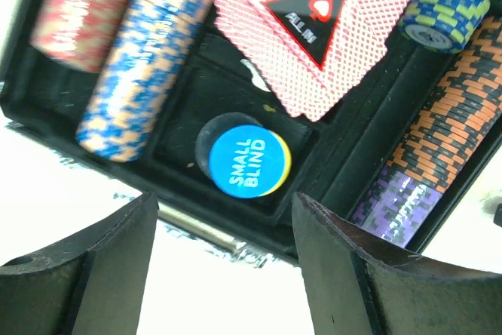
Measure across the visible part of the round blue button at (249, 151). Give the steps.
Actual size: about 5.0 cm
Opposite edges: (249, 124), (249, 198)
Apparent size = 198 - 124 = 74 px
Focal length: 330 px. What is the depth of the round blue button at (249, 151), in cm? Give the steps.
Distance from the camera = focal length * actual size / apparent size = 330 * 5.0 / 74 = 22.3 cm
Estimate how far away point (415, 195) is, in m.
0.201
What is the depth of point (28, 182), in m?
0.248
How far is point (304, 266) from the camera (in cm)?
12.4
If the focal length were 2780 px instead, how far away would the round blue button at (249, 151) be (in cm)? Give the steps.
Distance from the camera = focal length * actual size / apparent size = 2780 * 5.0 / 74 = 187.8 cm
